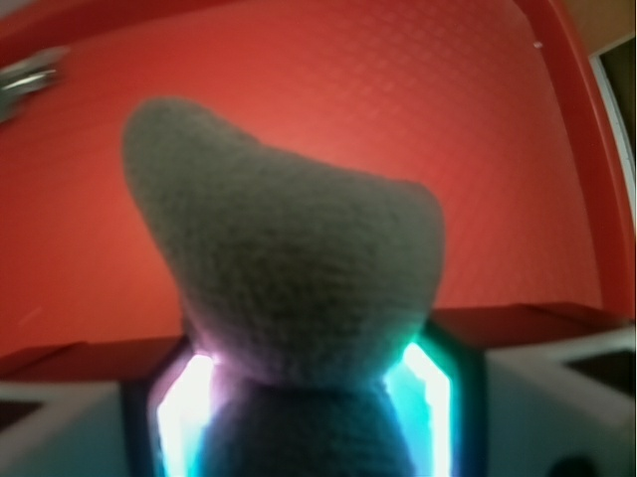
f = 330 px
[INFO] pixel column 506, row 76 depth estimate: 166 mm
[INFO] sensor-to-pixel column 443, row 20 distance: 163 mm
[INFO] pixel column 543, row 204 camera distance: 168 mm
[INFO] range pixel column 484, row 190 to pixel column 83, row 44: 209 mm
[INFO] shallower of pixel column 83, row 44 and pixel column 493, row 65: pixel column 83, row 44
